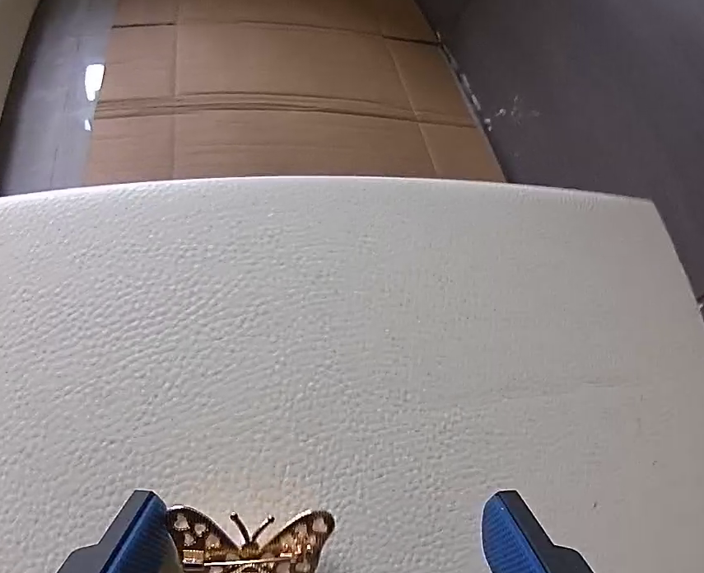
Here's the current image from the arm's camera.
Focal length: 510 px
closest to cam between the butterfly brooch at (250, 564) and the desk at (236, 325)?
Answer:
butterfly brooch
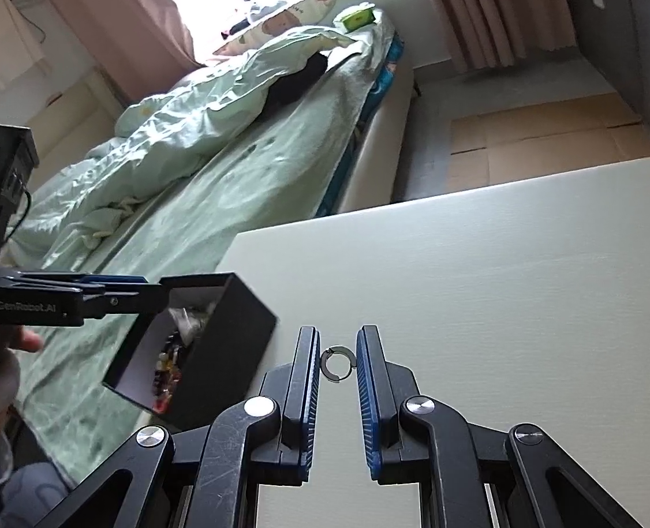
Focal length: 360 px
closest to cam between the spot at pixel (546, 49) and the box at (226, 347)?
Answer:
box at (226, 347)
